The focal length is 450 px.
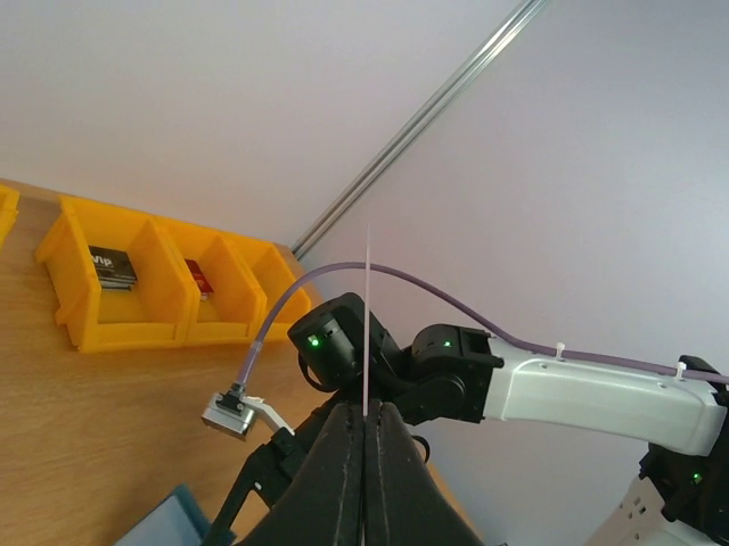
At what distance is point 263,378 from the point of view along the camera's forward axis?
2.106ft

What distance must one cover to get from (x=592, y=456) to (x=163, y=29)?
0.88 m

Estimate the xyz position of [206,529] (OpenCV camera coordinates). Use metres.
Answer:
(-0.143, 0.241, 0.409)

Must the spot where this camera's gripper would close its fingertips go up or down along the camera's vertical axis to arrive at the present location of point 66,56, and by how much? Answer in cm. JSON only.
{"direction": "up", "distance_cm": 27.2}

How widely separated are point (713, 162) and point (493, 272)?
377 millimetres

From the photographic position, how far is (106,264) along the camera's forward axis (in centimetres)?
55.0

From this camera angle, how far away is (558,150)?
0.80 metres

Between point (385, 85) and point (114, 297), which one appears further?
point (385, 85)

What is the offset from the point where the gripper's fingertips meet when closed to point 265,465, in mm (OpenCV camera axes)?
(-72, 114, 239)

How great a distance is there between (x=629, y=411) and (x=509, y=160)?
0.59 m

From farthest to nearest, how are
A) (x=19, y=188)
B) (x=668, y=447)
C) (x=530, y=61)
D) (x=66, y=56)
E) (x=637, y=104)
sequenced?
(x=530, y=61)
(x=637, y=104)
(x=19, y=188)
(x=66, y=56)
(x=668, y=447)

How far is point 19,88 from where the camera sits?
0.49 metres

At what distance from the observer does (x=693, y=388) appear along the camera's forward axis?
34.8 centimetres

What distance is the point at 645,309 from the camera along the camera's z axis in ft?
2.34

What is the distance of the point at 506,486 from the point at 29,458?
0.72 metres

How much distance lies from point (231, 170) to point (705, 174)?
76.3cm

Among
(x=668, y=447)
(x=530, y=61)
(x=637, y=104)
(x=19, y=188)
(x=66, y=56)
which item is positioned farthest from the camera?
(x=530, y=61)

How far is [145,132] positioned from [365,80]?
371 mm

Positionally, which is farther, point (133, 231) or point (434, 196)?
point (434, 196)

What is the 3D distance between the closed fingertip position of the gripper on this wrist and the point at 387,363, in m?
0.28

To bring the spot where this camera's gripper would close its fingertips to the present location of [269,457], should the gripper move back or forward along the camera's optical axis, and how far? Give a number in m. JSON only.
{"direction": "forward", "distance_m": 0.242}

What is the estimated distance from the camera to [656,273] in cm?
71.1

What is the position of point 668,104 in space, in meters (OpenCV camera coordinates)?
(0.502, -0.271, 0.722)

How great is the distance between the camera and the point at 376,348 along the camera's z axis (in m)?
0.37

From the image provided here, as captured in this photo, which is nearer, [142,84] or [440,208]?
[142,84]

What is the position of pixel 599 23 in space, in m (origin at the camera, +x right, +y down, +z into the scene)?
(0.424, -0.438, 0.783)

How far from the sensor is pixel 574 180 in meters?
0.78
